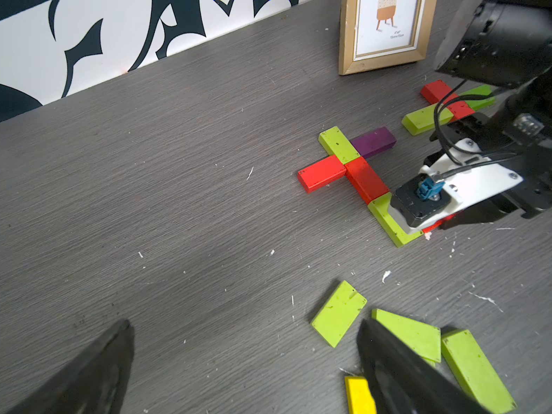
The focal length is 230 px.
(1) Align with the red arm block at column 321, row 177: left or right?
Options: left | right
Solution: right
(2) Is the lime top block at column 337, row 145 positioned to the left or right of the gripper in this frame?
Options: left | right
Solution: right
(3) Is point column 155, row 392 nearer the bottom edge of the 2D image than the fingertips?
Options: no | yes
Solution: yes
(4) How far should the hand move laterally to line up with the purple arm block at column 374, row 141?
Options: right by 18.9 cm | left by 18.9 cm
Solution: right by 18.9 cm
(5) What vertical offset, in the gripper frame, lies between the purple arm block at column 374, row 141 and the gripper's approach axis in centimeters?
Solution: Up by 0.8 cm
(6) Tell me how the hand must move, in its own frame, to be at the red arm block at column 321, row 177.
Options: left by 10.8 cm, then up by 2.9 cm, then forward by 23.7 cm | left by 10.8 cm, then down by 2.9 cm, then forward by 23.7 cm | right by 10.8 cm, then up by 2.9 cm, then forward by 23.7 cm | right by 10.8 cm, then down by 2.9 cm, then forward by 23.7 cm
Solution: right by 10.8 cm, then down by 2.9 cm, then forward by 23.7 cm
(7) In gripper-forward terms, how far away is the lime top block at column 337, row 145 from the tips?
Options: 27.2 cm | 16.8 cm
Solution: 27.2 cm
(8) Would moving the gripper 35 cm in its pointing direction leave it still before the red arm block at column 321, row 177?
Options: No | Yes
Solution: No
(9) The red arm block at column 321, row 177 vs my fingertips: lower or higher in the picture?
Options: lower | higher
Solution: higher
